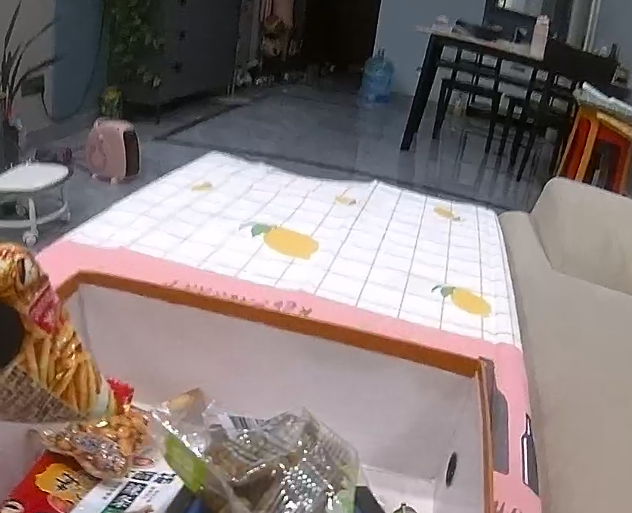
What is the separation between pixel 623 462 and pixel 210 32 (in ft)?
11.538

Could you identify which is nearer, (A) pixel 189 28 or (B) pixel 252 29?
(A) pixel 189 28

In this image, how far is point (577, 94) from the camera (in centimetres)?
243.5

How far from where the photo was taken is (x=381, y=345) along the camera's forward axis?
353 millimetres

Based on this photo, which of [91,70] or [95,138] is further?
[91,70]

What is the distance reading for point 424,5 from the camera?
14.764 ft

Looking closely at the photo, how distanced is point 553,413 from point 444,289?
0.229 metres

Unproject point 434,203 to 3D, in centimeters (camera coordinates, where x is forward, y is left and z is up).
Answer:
(101.3, -21.3, 10.0)

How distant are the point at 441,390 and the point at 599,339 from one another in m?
0.396

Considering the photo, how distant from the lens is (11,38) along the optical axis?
2038 millimetres

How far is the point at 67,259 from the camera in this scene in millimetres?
633

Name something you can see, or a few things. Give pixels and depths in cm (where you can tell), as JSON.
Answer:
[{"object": "clear crinkled packet", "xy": [280, 480]}, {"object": "box", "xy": [288, 325], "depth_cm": 36.1}, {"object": "red carton", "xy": [42, 492], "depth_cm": 29.2}]

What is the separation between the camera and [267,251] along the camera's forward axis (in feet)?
2.338

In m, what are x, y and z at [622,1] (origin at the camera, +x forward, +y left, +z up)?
(2.968, -1.929, 1.707)

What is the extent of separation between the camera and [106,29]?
9.027 feet

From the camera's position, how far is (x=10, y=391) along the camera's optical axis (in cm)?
15.5

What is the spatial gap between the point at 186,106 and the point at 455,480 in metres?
3.531
